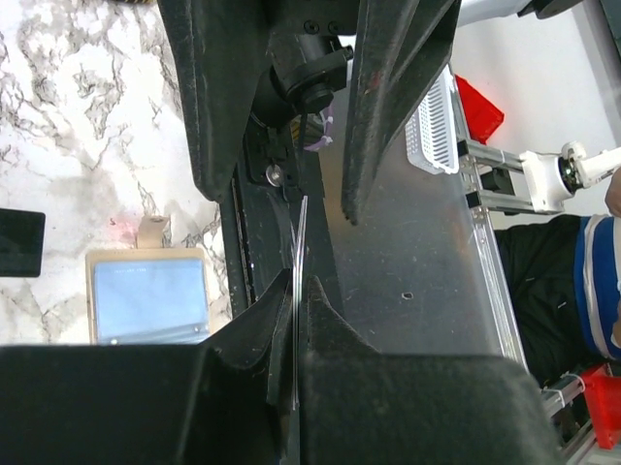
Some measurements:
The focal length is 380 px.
front-most of the spot at (x=289, y=150), the spot at (x=518, y=321): the spot at (x=289, y=150)
the spot at (x=497, y=174) camera depth: 87.1 cm
the spot at (x=466, y=265) depth (from camera): 70.0 cm
measured distance the spot at (x=383, y=65) to the spot at (x=250, y=263): 34.7 cm
the spot at (x=518, y=321) to the spot at (x=289, y=150) dist: 75.8 cm
camera depth of the spot at (x=250, y=263): 42.2 cm
range to the spot at (x=383, y=65): 9.4 cm
the spot at (x=376, y=151) z-depth: 11.1 cm
